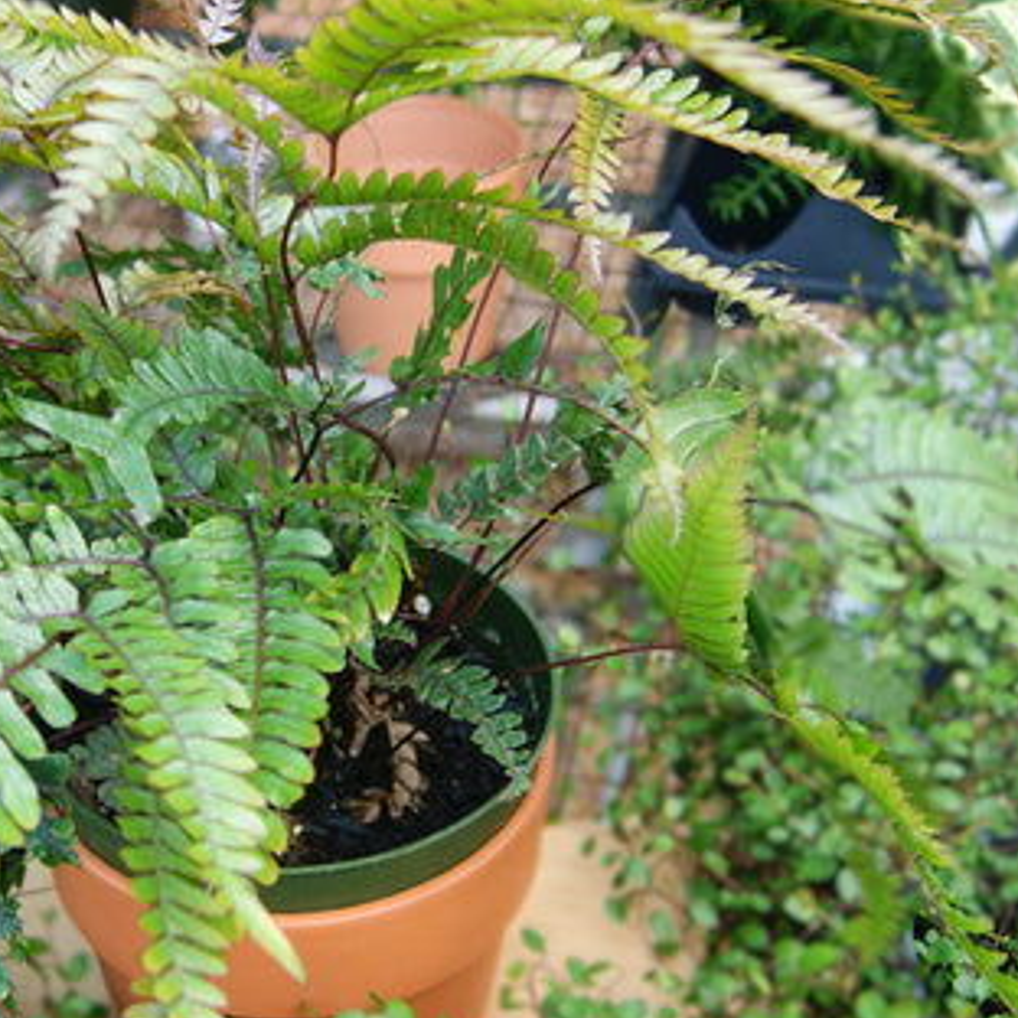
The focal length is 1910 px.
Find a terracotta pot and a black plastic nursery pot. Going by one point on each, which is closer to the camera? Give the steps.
Terracotta pot: at (367, 908), depth ≈ 60.4 cm
Black plastic nursery pot: at (778, 239), depth ≈ 102.3 cm
Comparison: 60.4 < 102.3
Answer: terracotta pot
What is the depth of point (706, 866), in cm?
83.1
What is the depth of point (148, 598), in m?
0.53
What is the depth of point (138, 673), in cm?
48.9
